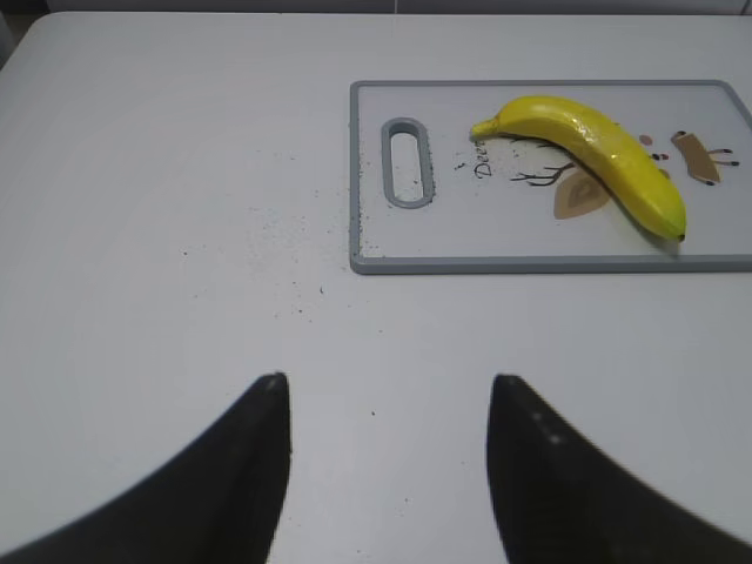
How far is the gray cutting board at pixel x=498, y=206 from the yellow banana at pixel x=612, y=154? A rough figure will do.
Just about 94 millimeters.

